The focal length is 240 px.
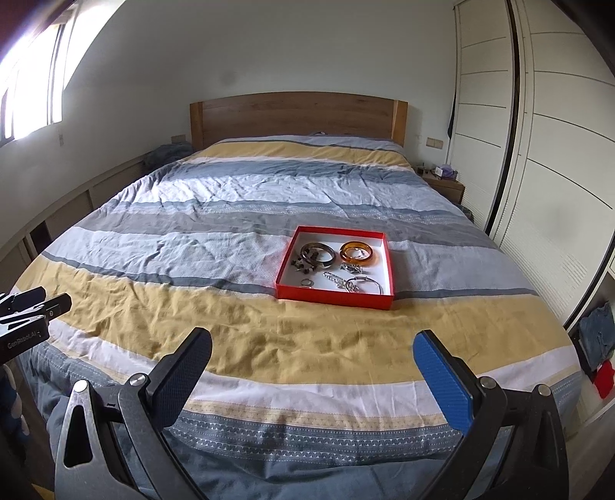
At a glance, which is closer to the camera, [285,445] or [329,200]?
[285,445]

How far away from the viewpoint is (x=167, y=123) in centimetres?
165.4

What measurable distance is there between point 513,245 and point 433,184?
80.2 centimetres

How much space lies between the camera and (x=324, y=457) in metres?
0.206

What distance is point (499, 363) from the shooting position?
11.01 inches

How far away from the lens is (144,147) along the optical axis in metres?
1.568

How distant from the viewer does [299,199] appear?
0.820 meters

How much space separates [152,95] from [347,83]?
176.8cm

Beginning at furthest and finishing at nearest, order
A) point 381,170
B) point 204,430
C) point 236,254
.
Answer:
point 381,170
point 236,254
point 204,430

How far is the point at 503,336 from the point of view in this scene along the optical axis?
1.061 ft

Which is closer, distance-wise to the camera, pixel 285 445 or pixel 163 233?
pixel 285 445

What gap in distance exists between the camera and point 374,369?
30.1 cm

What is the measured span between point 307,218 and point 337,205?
15.0cm

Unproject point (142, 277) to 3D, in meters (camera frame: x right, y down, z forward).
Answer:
(-0.383, 0.035, 0.433)

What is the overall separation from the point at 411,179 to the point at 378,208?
0.563m

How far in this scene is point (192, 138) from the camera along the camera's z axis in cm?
173.5

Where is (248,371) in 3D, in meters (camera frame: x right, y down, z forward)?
(-0.091, 0.153, 0.299)
